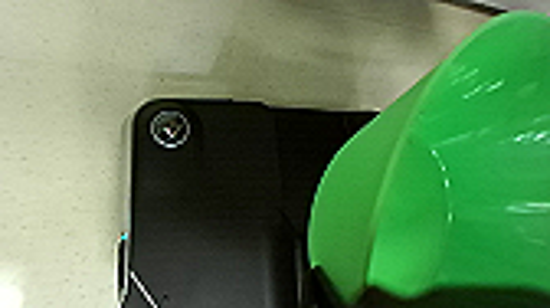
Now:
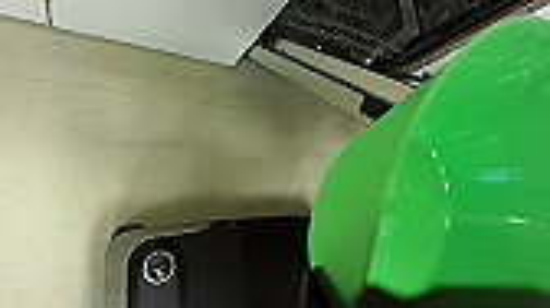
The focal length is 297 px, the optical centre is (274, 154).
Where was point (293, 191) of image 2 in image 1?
[343, 103]
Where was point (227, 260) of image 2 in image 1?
[254, 137]
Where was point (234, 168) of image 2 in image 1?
[274, 69]
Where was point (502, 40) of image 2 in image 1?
moved
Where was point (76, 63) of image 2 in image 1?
out of view
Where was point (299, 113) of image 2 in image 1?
[356, 13]
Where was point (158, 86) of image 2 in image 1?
out of view
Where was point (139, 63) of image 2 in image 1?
out of view
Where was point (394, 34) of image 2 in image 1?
out of view
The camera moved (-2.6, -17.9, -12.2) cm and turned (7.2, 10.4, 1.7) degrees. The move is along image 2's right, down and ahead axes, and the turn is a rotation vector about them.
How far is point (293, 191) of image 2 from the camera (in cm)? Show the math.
In image 1: (343, 103)
Lens distortion: small
Without the rotation = (343, 103) rotated by (-7.2, -10.4, -1.7) degrees = (286, 141)
Parallax in y = 141 − 191 = -50 px
Pixels from centre = 141 − 154 = -13 px
Depth = (focal length × move down − pixels from centre × move ahead) ÷ parallax = (297 × (-17.9) − (-13) × (-12.2)) ÷ (-50) = (-5316.3 − 158.6) ÷ (-50) = -5474.9 ÷ (-50) = 109.5 cm
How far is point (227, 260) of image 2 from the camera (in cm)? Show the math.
In image 1: (254, 137)
Lens distortion: small
Without the rotation = (254, 137) rotated by (-7.2, -10.4, -1.7) degrees = (198, 176)
Parallax in y = 176 − 260 = -84 px
Pixels from centre = 176 − 154 = 22 px
Depth = (focal length × move down − pixels from centre × move ahead) ÷ parallax = (297 × (-17.9) − 22 × (-12.2)) ÷ (-84) = (-5316.3 − (-268.4)) ÷ (-84) = -5047.9 ÷ (-84) = 60.1 cm
